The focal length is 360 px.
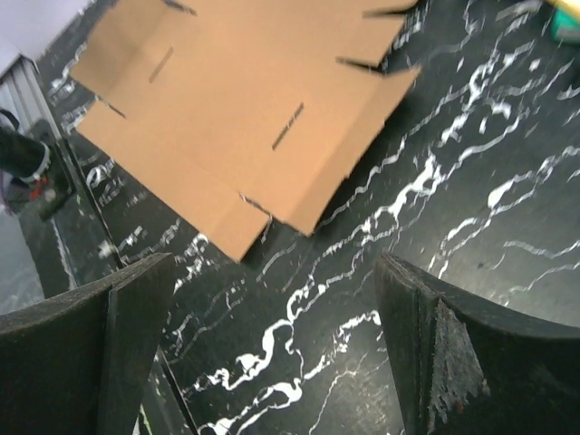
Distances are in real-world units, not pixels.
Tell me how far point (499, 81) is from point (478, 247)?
0.153 meters

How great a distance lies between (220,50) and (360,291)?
36.6cm

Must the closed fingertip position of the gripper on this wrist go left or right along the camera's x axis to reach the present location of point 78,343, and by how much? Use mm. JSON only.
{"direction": "left", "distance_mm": 40}

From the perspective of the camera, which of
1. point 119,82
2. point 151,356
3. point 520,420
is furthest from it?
point 119,82

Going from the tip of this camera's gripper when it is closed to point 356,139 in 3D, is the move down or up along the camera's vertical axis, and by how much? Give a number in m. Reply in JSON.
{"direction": "up", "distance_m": 0.092}

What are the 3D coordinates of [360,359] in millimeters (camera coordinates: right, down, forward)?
(57, 114, 292)

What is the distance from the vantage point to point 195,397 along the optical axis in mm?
340

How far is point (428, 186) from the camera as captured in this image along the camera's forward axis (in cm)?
31.1

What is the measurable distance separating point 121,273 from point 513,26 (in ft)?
1.262

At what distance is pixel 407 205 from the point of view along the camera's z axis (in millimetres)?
314

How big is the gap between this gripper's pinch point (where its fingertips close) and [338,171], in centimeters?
18.4

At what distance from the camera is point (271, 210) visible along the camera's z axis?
1.206ft

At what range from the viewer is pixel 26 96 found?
653mm

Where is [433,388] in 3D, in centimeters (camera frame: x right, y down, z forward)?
(3.7, 4.3, 9.1)

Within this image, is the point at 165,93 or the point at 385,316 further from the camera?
the point at 165,93

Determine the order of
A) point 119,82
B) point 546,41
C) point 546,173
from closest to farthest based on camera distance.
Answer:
point 546,173, point 546,41, point 119,82

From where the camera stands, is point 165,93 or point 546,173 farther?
point 165,93

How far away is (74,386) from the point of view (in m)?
0.079

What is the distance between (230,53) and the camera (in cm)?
46.2

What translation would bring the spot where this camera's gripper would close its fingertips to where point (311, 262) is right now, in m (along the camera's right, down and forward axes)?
(0.027, 0.022, 0.185)

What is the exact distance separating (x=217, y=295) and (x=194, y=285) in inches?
1.24

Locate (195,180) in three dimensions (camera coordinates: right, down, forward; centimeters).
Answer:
(-11.3, -4.7, 42.1)

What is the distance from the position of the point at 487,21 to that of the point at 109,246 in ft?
1.597

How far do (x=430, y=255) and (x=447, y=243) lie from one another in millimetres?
16

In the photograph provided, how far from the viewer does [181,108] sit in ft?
1.539

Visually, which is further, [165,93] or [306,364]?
[165,93]

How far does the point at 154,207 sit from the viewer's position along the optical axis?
437mm
